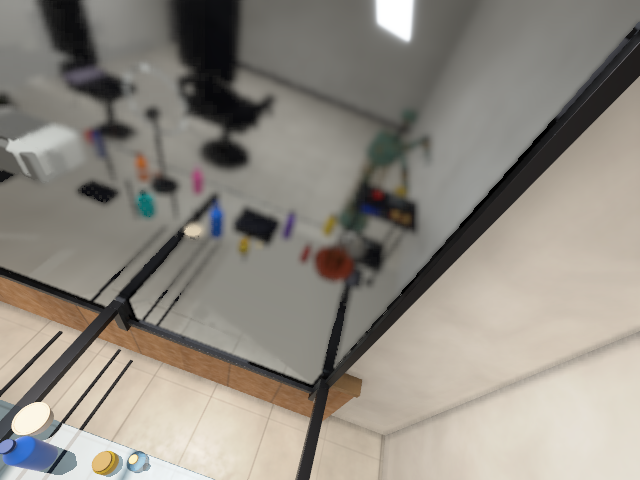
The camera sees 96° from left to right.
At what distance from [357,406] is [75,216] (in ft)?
6.367

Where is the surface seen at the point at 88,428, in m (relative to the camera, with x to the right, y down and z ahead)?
(-1.485, 1.209, 1.856)

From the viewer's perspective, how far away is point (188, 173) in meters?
0.750

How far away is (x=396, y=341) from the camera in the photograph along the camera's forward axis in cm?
132.3

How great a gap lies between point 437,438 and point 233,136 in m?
1.927

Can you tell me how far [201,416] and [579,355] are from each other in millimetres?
2213

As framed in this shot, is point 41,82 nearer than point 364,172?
No

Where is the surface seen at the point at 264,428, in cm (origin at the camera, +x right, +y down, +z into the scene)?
(-40.4, 137.3, 210.7)

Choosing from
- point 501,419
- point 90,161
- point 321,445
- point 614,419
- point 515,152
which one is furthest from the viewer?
point 321,445

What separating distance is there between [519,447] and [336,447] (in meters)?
1.385

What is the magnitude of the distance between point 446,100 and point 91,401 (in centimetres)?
263.7

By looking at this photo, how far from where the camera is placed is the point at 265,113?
0.589 metres

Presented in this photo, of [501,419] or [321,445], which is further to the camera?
[321,445]

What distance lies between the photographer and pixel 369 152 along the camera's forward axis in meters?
0.590

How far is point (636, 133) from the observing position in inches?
22.89

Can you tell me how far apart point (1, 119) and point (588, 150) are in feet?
4.789

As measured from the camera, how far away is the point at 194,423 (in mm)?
2018

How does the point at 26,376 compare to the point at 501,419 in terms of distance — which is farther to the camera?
the point at 26,376

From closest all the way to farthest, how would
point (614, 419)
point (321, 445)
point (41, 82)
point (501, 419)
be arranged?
point (41, 82) < point (614, 419) < point (501, 419) < point (321, 445)

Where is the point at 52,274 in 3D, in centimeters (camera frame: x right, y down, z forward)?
(-130.2, 16.8, 140.8)

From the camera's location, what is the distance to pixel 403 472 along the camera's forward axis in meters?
1.868

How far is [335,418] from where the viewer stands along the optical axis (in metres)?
2.274

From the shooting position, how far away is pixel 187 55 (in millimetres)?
550
